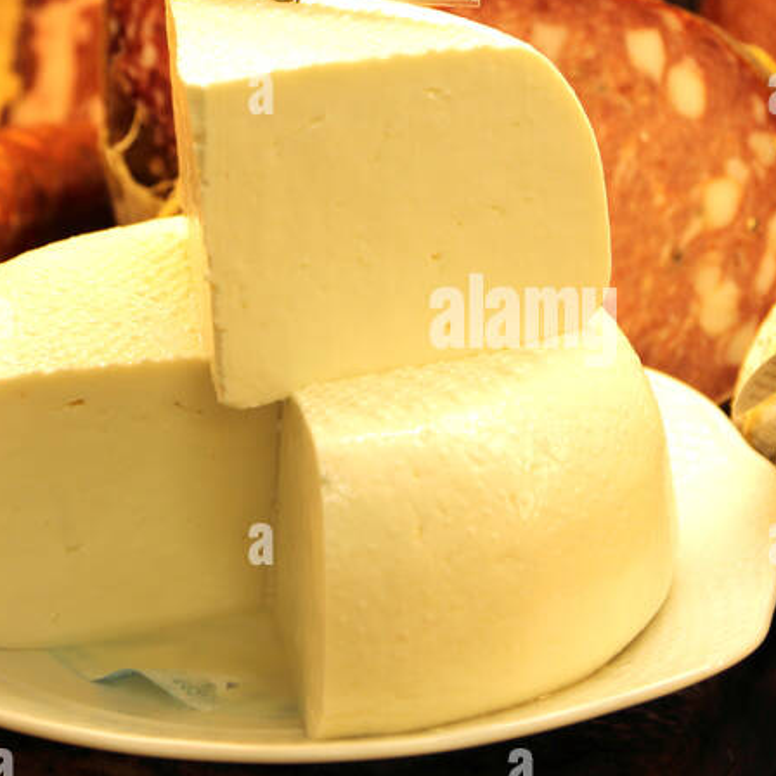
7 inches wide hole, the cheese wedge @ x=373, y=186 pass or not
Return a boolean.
true
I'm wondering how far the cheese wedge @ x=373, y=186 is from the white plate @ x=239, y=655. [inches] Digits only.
5.0
